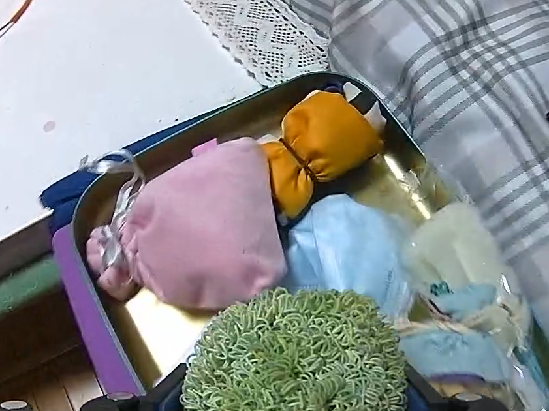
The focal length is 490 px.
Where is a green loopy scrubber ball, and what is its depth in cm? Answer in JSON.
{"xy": [292, 396], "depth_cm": 11.5}
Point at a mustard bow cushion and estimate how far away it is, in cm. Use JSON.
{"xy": [325, 145], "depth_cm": 25.5}
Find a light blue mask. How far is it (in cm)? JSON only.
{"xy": [345, 246], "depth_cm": 24.3}
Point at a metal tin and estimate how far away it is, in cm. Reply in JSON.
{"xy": [96, 201], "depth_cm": 26.0}
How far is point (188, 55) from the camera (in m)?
0.346
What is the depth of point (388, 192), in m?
0.293
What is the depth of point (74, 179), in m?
0.306
